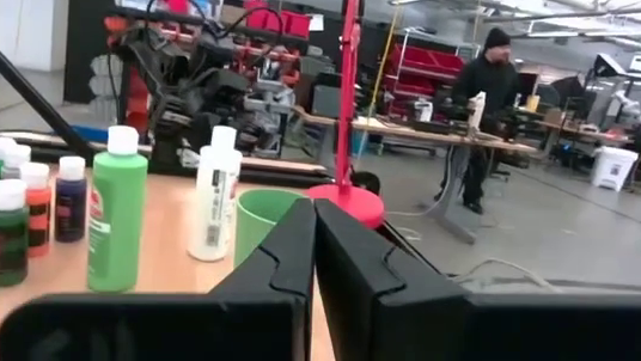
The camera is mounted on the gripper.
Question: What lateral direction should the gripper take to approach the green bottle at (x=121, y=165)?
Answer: left

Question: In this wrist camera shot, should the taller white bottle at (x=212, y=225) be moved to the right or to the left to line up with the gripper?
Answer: right

